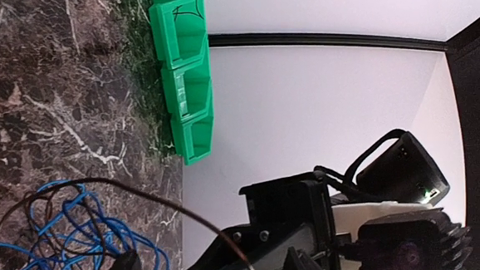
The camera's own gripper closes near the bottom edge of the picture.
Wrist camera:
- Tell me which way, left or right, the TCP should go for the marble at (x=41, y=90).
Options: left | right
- left
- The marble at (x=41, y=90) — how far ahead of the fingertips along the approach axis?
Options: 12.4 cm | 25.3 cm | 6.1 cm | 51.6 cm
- 12.4 cm
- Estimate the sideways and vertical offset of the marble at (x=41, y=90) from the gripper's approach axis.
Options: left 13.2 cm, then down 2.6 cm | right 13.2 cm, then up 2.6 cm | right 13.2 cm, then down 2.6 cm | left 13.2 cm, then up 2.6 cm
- left 13.2 cm, then up 2.6 cm
